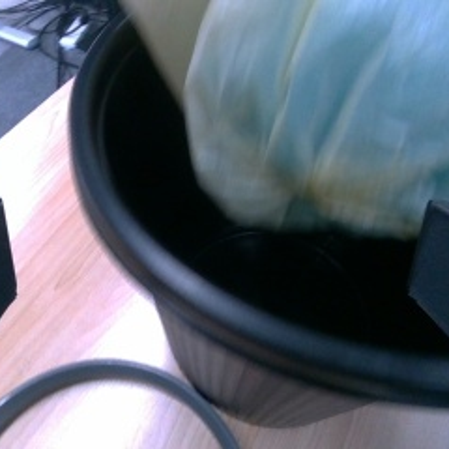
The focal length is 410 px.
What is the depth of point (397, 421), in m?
0.341
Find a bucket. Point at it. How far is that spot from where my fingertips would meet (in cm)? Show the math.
Where the fingertips would meet: at (225, 247), depth ≈ 11.2 cm
Bucket: at (304, 337), depth ≈ 11.7 cm
Forward = object depth − fingertip depth = 11.7 − 11.2 = 0.5 cm
Right of the fingertips ≈ 2.3 cm
Down from the fingertips ≈ 2.6 cm
Distance = √(forward² + right² + down²) = √(0.5² + 2.3² + 2.6²) = 3.5 cm
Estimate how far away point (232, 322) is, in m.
0.120
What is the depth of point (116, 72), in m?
0.192
